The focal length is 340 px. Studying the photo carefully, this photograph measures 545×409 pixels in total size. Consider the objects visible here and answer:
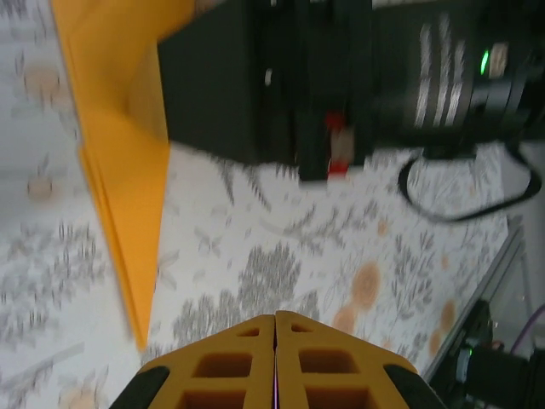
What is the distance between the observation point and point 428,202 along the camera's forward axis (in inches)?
14.00

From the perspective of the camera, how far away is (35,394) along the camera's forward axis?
132 millimetres

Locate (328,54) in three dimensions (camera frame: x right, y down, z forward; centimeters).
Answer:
(1.6, -4.0, 9.0)

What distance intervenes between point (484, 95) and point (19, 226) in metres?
0.172

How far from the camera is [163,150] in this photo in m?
0.164

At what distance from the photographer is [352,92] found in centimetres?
9.1

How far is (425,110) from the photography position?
109 mm

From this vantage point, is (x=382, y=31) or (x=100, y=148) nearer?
(x=382, y=31)

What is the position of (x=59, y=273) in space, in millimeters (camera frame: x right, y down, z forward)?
(-86, 29, 137)

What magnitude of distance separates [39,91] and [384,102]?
131mm

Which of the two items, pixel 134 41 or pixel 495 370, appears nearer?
pixel 134 41

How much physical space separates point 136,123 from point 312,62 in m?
0.086

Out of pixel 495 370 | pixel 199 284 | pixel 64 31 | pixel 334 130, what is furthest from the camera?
pixel 495 370

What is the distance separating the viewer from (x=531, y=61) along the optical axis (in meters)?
0.104

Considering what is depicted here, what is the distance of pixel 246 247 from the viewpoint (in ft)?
0.653

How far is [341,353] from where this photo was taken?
7.0 cm

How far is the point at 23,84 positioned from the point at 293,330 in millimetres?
135

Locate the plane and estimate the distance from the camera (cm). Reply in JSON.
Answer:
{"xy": [119, 170], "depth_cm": 15.1}
